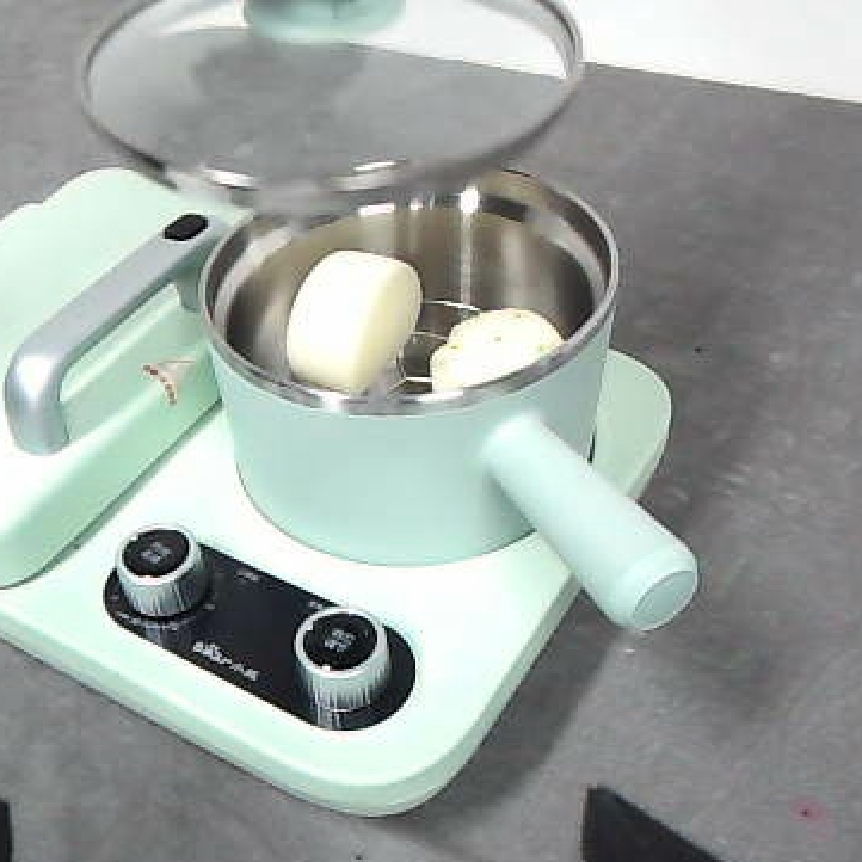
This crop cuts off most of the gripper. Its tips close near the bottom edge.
What about the smooth cream loaf-shaped bun at [354, 311], within 60 cm of the jaw tips? Yes or no? yes
